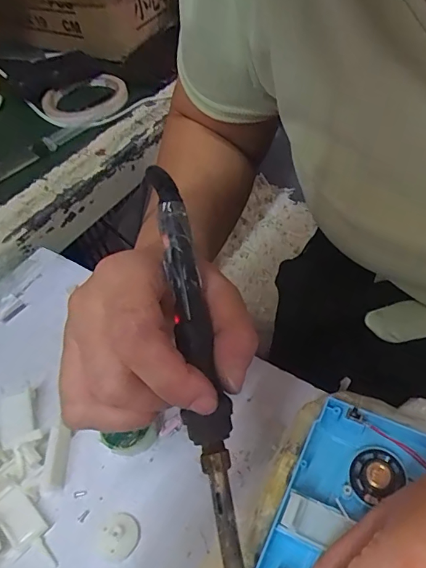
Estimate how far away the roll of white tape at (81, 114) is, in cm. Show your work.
Endpoints: (43, 113), (127, 87)
Real size ≈ 10.4 cm
Size in pixels = √((127 - 43)² + (113 - 87)²) = 88 px
Focal length ≈ 450 px
Distance from the camera = focal length · real size / size in pixels = 450 · 10.4 / 88 = 53.2 cm
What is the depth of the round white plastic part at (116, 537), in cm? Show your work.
Endpoints: (119, 512), (119, 562)
Real size ≈ 2.8 cm
Size in pixels = 562 - 512 = 50 px
Distance from the camera = focal length · real size / size in pixels = 450 · 2.8 / 50 = 25.2 cm
